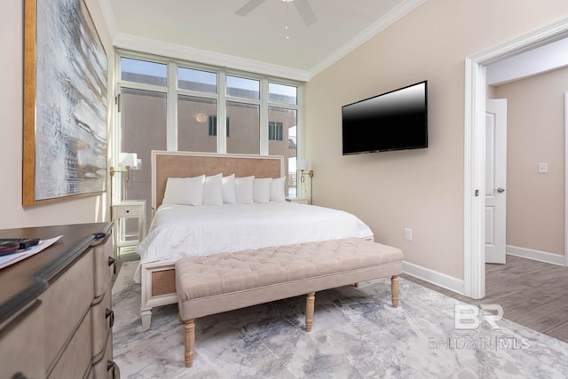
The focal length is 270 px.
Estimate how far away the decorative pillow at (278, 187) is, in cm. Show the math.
Edges: (278, 177), (277, 201)
Real size ≈ 36.9 cm
Size in pixels = sqrt((278 - 277)^2 + (201 - 177)^2) = 24 px
Depth = focal length * real size / size in pixels = 270 * 36.9 / 24 = 415.1 cm
